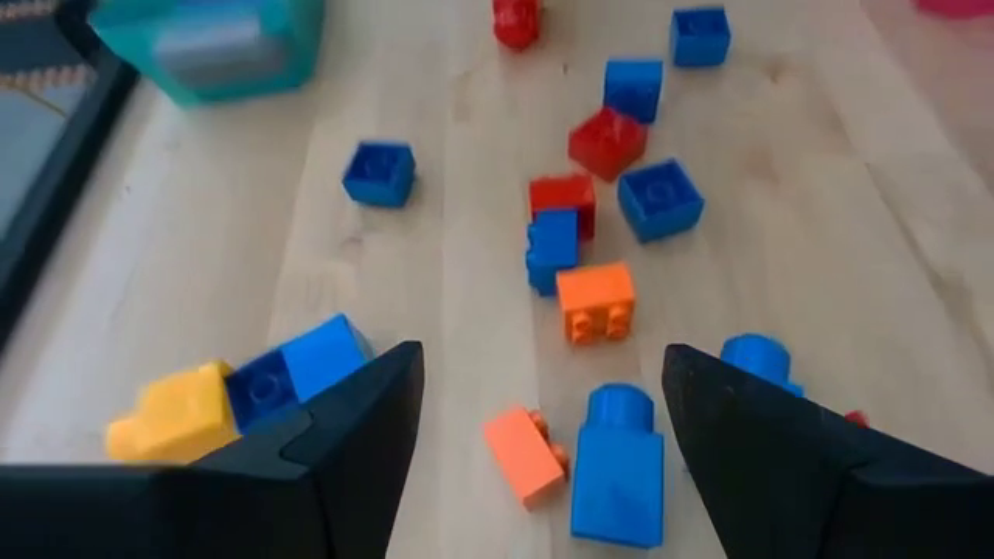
1. If y counts upward from the bottom of the image, does max(y of the blue block at pixel (617, 465), y of the orange block at pixel (598, 303)) equal the y of the blue block at pixel (617, 465)?
no
2. Tearing strips off a print of this image starting at its bottom, which of the orange block at pixel (598, 303) or the blue block at pixel (617, 465) is torn away first?
the blue block
